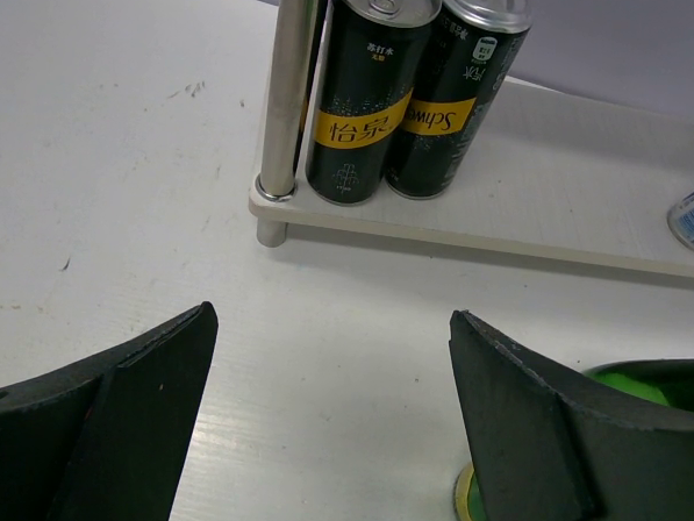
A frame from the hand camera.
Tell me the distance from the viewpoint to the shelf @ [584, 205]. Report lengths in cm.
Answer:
approximately 39.0 centimetres
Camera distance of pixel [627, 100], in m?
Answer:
approximately 0.577 metres
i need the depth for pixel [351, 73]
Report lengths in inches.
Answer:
approximately 9.3 inches
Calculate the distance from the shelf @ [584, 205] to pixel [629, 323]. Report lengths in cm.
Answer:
approximately 12.5 centimetres
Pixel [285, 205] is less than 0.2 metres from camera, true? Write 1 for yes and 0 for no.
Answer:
0
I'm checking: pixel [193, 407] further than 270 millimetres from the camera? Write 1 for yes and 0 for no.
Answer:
0
